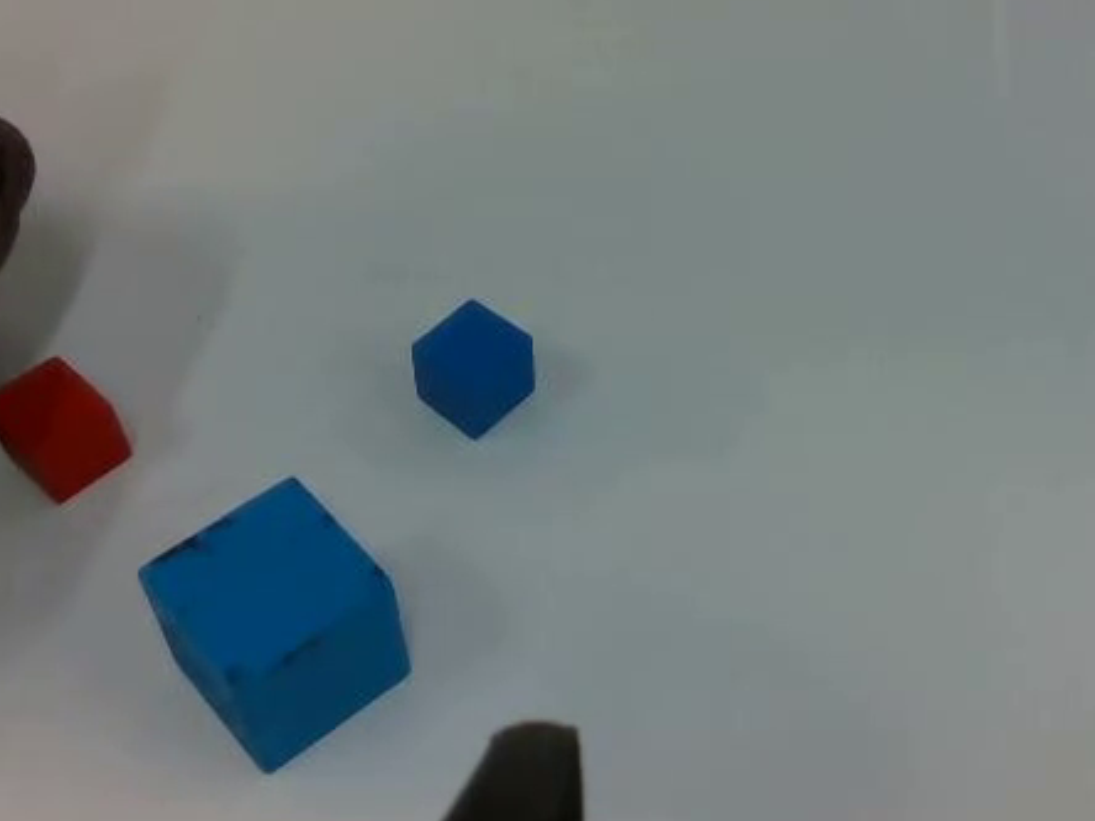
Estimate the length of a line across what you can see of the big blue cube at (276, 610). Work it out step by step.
Real size ~ 6.7 cm
Edges: (214, 523), (352, 716)
Size in pixels = sqrt((352 - 214)**2 + (716 - 523)**2) = 237 px
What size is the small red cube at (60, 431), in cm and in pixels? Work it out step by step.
Real size ~ 4.0 cm
Edges: (21, 375), (96, 482)
Size in pixels = sqrt((96 - 21)**2 + (482 - 375)**2) = 131 px
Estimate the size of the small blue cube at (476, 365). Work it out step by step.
Real size ~ 4.2 cm
Edges: (428, 406), (521, 328)
Size in pixels = sqrt((521 - 428)**2 + (406 - 328)**2) = 121 px
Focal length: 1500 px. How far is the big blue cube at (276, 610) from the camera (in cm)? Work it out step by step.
Distance from the camera = focal length * real size / size in pixels = 1500 * 6.7 / 237 = 42.4 cm
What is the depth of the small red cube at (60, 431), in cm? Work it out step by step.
Distance from the camera = focal length * real size / size in pixels = 1500 * 4.0 / 131 = 45.8 cm
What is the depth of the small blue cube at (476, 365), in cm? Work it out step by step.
Distance from the camera = focal length * real size / size in pixels = 1500 * 4.2 / 121 = 52.1 cm
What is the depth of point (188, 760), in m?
0.422
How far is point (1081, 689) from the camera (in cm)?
43.8
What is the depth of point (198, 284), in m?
0.544
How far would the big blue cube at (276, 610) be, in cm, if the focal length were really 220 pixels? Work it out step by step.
Distance from the camera = focal length * real size / size in pixels = 220 * 6.7 / 237 = 6.2 cm
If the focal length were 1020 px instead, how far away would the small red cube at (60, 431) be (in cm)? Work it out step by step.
Distance from the camera = focal length * real size / size in pixels = 1020 * 4.0 / 131 = 31.1 cm
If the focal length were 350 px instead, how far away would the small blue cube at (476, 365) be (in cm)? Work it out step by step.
Distance from the camera = focal length * real size / size in pixels = 350 * 4.2 / 121 = 12.1 cm
